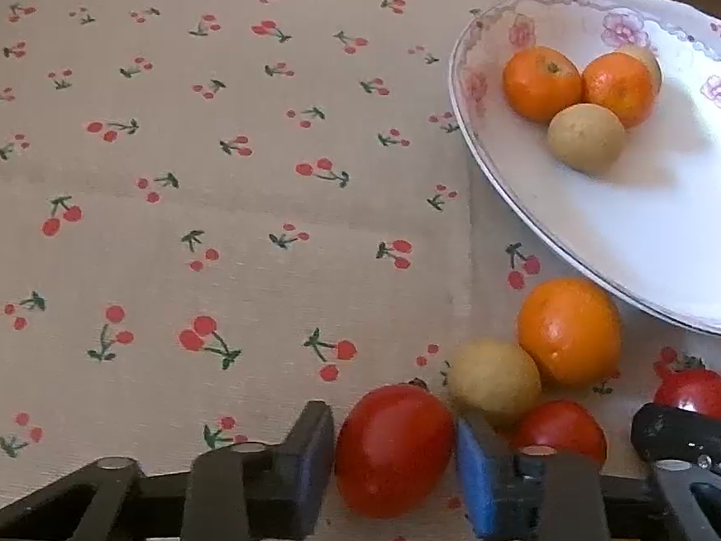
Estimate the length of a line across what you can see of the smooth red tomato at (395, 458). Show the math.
Physical size ≈ 3.2 cm
Endpoints: (395, 385), (395, 517)
Size in the image = 517 − 385 = 132 px
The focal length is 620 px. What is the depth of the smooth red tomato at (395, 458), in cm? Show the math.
Depth = focal length × physical size ÷ size in the image = 620 × 3.2 ÷ 132 = 15.0 cm
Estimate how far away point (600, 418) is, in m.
0.19
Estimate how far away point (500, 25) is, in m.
0.25
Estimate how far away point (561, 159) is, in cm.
23.5
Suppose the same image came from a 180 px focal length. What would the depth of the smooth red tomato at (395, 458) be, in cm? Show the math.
Depth = focal length × physical size ÷ size in the image = 180 × 3.2 ÷ 132 = 4.4 cm
